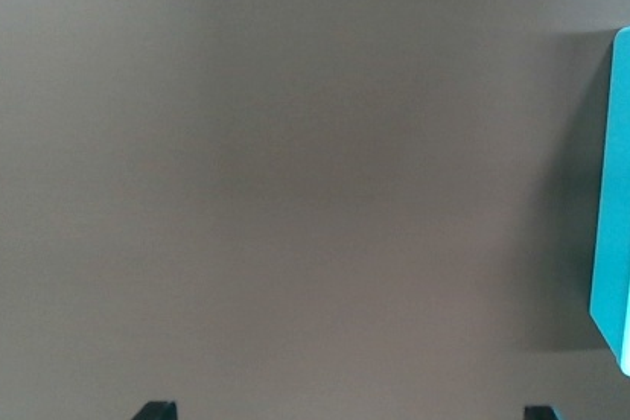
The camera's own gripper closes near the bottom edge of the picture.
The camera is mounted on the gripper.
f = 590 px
(1) Along the line the hand is pointing, how far ahead of the fingertips does the box near 627,219 lie (centimeters)? Leave out the unit.
Solution: 35.8
(2) How far to the left or right of where the gripper is pointing is the box near 627,219 (centimeters)? Leave out the unit. Use signs: + is right.
Solution: +22.1
(3) In the gripper frame, how far must I translate up or down so I'm aligned with the box near 627,219 (centimeters)? Leave out the unit. Use signs: + is down.
Solution: -0.5
